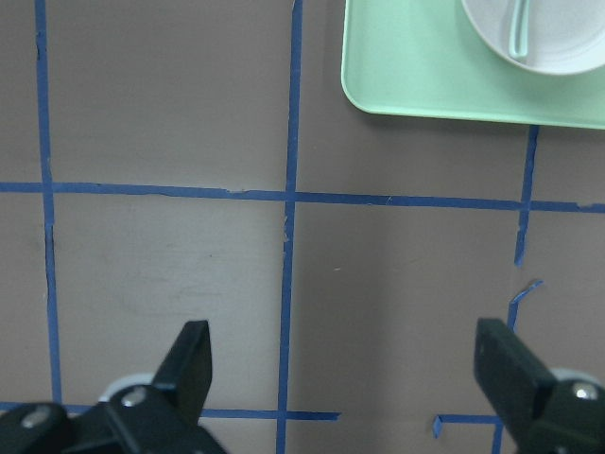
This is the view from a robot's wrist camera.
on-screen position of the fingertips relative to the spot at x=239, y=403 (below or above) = above
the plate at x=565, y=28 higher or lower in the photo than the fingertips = higher
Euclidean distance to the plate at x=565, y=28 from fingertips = 422 mm
